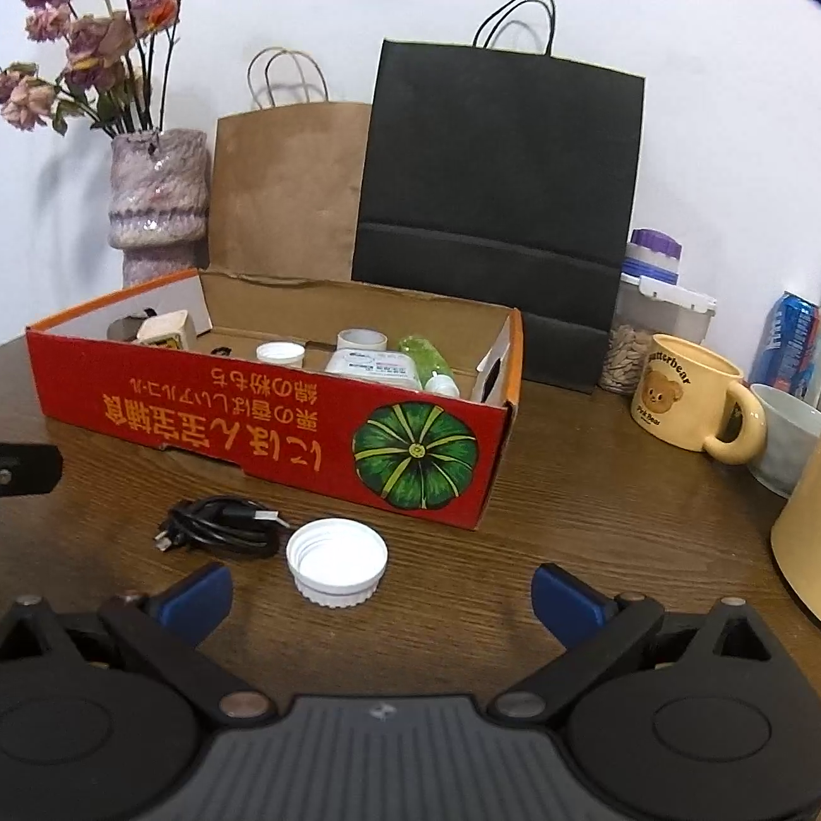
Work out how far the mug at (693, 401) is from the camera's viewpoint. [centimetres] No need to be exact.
33 centimetres.

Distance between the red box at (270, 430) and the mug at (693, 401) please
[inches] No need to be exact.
Approximately 13 inches.

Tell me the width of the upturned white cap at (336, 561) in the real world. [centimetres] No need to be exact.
Maybe 4 centimetres.

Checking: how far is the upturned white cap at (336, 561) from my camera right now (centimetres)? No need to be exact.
About 19 centimetres.

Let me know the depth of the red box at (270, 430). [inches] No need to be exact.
I'd say 9 inches.

